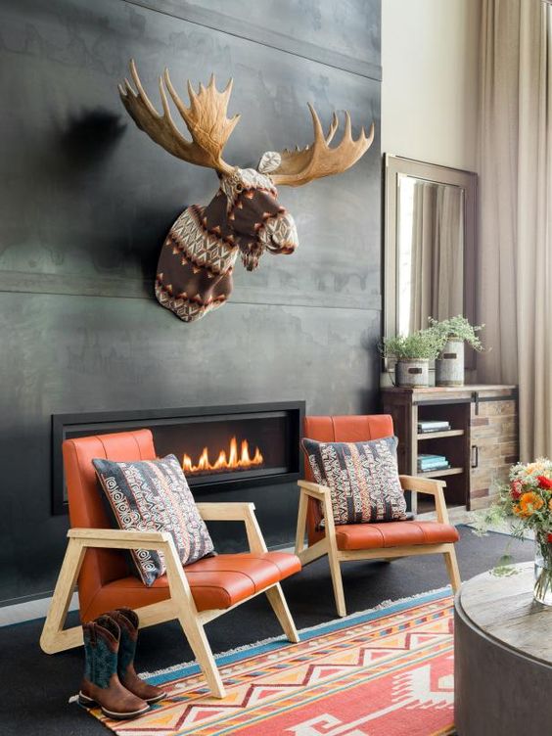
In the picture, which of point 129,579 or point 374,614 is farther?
point 374,614

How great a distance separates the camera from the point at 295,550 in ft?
12.7

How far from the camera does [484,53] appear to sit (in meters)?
5.73

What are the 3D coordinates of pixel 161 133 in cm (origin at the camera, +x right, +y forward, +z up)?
(-52, 346, 107)

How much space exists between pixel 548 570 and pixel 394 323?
2.98 metres

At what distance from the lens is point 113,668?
97.7 inches

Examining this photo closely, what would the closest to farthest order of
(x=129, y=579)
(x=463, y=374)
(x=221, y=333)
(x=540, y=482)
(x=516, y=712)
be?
(x=516, y=712) → (x=540, y=482) → (x=129, y=579) → (x=221, y=333) → (x=463, y=374)

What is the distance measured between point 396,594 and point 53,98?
2.80 metres

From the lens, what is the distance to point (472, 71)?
228 inches

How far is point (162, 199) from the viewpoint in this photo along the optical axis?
3.80 metres

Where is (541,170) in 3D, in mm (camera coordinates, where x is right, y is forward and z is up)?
(1893, 5387, 1405)

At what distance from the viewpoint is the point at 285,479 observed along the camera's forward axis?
14.3 feet

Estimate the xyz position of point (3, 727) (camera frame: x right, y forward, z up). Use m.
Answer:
(-0.85, 2.36, -1.12)

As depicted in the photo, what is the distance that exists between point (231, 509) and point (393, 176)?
2.95m

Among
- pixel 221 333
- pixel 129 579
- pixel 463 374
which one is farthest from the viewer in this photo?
pixel 463 374

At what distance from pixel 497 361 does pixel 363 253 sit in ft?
5.25

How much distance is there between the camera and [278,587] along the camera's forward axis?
118 inches

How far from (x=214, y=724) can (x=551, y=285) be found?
4.05 m

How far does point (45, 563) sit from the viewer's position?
340 cm

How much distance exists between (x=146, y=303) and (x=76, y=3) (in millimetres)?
1421

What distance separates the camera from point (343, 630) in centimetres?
316

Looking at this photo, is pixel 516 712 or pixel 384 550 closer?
pixel 516 712
